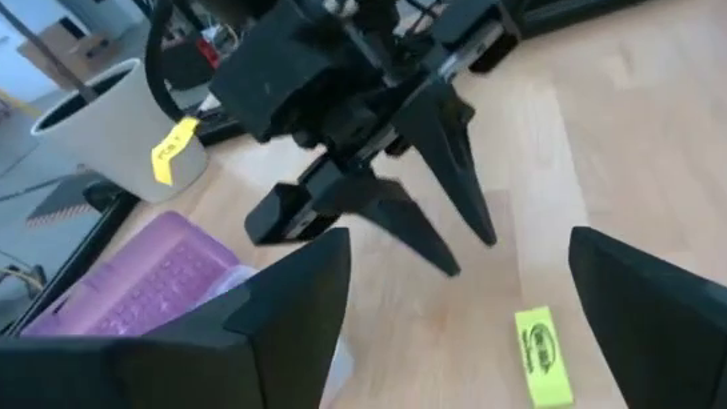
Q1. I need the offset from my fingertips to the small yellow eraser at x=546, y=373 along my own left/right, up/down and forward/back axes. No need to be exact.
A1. Right 52 millimetres, down 114 millimetres, forward 73 millimetres

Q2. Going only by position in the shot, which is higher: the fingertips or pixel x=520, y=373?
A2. The fingertips

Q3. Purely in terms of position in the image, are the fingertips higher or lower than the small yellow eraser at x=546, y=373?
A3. Higher

